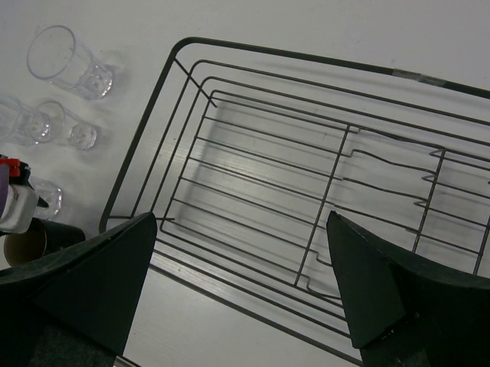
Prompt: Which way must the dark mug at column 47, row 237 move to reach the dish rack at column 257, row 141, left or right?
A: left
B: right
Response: B: right

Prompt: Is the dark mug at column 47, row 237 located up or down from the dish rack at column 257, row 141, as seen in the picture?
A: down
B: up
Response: A: down

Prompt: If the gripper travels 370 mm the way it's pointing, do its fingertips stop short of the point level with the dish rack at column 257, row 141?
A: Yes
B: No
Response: B: No

